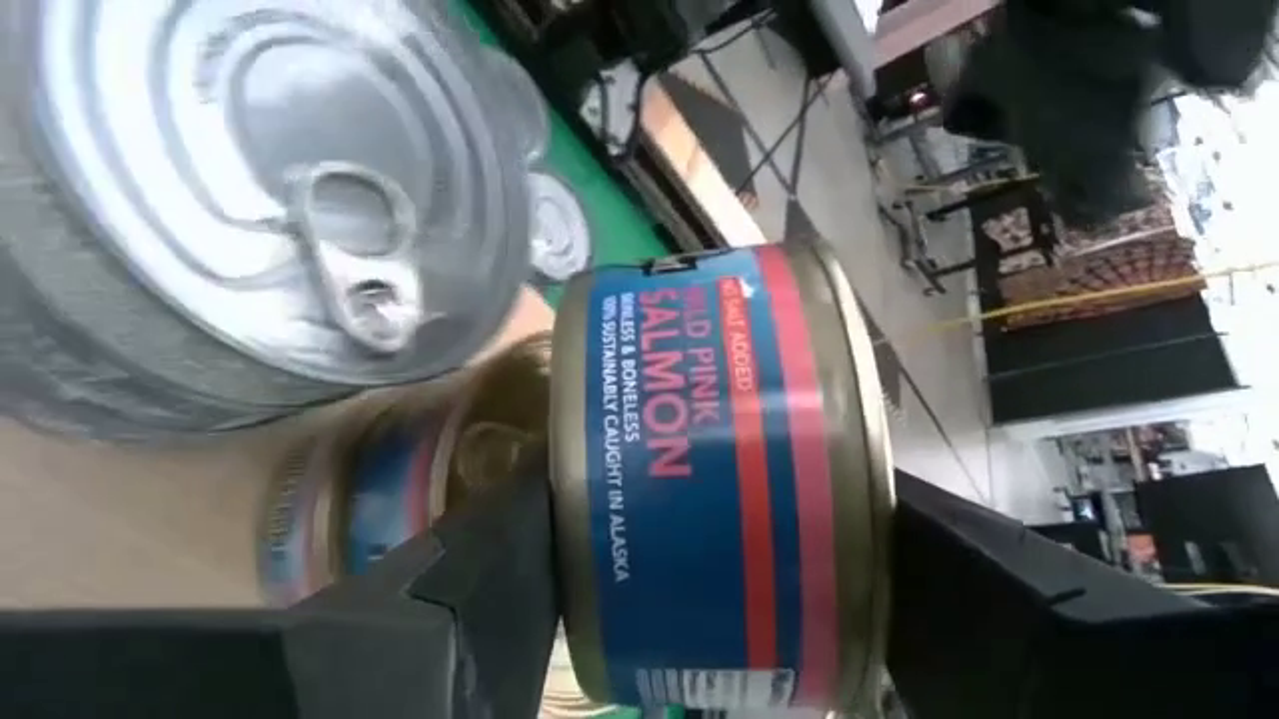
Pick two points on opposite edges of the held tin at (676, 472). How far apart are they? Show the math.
True size: about 4.5 cm
Edges: (550, 472), (892, 472)
Size in the image = 892 - 550 = 342 px
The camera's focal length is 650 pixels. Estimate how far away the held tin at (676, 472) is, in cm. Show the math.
Distance = focal length * true size / size in the image = 650 * 4.5 / 342 = 8.6 cm
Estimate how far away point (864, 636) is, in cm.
8.7
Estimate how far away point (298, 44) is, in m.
0.101
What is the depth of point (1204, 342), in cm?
423.5
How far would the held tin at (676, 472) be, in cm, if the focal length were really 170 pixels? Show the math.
Distance = focal length * true size / size in the image = 170 * 4.5 / 342 = 2.2 cm
